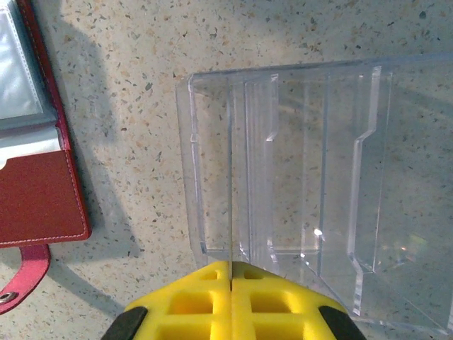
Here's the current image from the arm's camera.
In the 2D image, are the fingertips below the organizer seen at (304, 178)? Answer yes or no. Yes.
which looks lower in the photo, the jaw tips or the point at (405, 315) The point at (405, 315).
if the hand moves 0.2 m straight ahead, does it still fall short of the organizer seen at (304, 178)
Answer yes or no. No.
